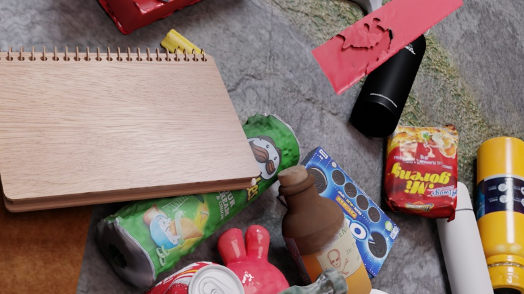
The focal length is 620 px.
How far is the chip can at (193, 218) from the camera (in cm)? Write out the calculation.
Opposite edges: (108, 263), (295, 134)
Real size parallel to the image plane ≈ 22.0 cm
Size in the image = √((295 - 108)² + (263 - 134)²) = 227 px
Depth = focal length × real size / size in the image = 620 × 22.0 / 227 = 60.1 cm
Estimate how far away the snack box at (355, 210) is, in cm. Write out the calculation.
Opposite edges: (315, 147), (385, 260)
Real size parallel to the image plane ≈ 15.7 cm
Size in the image = √((385 - 315)² + (260 - 147)²) = 133 px
Depth = focal length × real size / size in the image = 620 × 15.7 / 133 = 73.2 cm
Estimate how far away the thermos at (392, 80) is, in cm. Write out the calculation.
Opposite edges: (420, 35), (378, 138)
Real size parallel to the image plane ≈ 15.3 cm
Size in the image = √((420 - 378)² + (138 - 35)²) = 111 px
Depth = focal length × real size / size in the image = 620 × 15.3 / 111 = 85.5 cm
